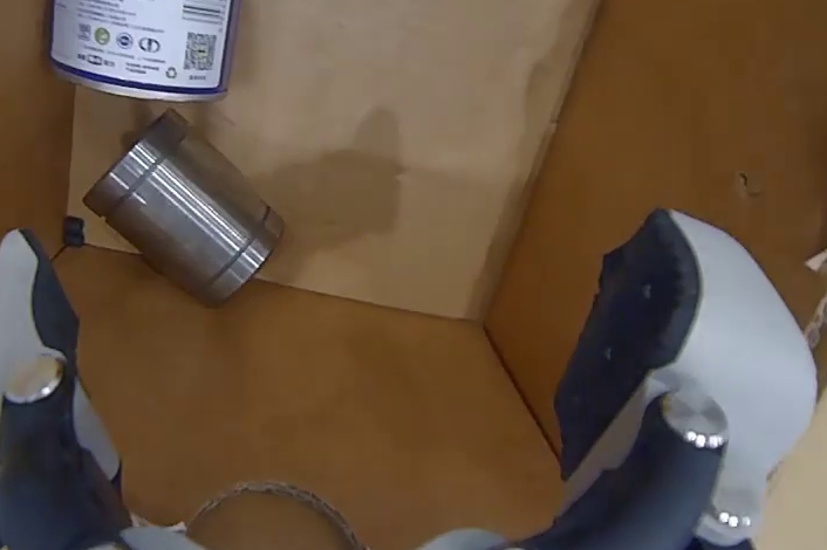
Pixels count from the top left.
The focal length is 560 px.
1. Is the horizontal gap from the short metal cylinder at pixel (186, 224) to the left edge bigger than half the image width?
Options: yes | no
no
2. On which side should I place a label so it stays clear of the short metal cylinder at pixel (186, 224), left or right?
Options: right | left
right
